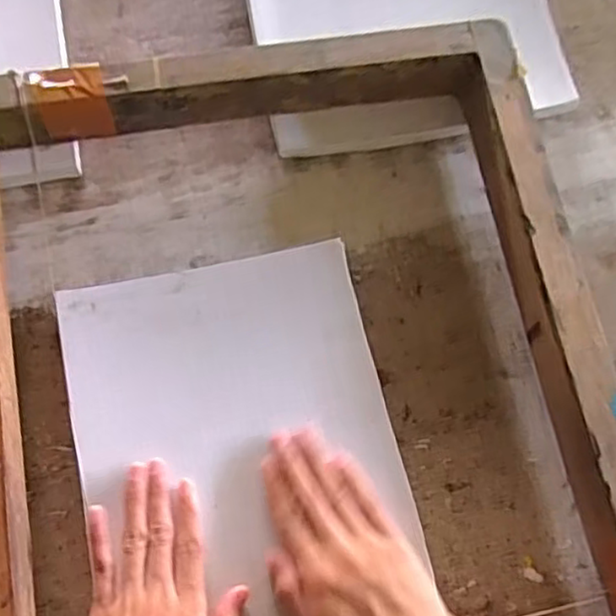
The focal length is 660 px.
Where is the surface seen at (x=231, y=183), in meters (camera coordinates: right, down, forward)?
(-0.061, -0.087, 0.522)

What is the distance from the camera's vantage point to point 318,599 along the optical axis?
1.171 ft

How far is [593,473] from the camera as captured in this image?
1.340ft

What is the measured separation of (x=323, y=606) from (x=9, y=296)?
300 millimetres

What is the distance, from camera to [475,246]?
51.9 cm

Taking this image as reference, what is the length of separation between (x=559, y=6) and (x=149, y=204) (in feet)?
1.22

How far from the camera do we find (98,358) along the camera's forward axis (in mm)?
428

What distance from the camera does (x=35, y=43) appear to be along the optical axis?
0.54 m

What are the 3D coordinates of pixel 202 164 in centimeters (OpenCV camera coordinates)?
(-8.3, -10.2, 52.6)

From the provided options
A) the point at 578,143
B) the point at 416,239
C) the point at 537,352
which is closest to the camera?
the point at 537,352

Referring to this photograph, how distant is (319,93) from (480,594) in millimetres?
370

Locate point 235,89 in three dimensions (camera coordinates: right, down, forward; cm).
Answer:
(-5.6, -14.8, 50.7)

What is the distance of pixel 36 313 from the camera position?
1.496 feet

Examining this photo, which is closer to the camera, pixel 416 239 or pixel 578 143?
pixel 416 239

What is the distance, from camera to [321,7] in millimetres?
586

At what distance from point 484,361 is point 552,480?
9.2 centimetres

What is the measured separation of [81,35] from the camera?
1.844 feet

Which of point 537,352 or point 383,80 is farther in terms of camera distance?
point 383,80

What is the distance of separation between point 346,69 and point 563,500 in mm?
333

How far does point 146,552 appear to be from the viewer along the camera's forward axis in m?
0.37

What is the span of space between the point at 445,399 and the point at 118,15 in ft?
1.33

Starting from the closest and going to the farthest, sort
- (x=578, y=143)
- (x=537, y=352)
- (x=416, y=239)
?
(x=537, y=352), (x=416, y=239), (x=578, y=143)
